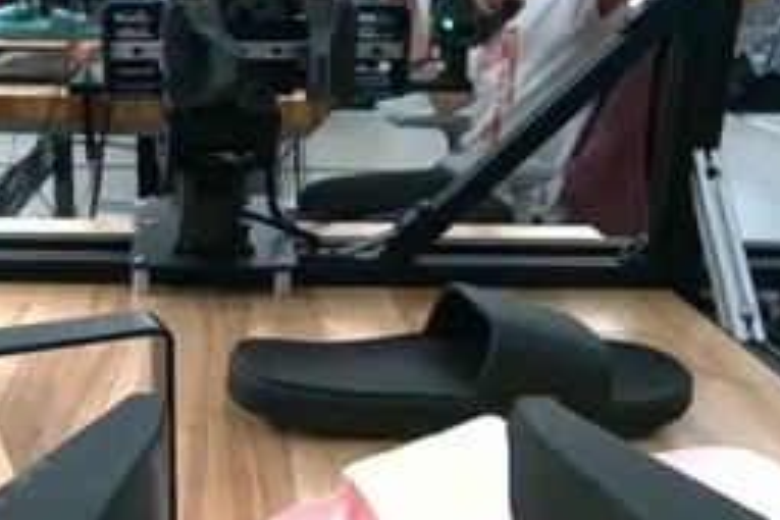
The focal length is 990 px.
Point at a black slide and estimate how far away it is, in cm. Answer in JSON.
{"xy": [497, 353], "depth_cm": 52.1}
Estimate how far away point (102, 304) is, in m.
0.725
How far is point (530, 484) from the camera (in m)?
0.096
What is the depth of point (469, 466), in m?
0.393
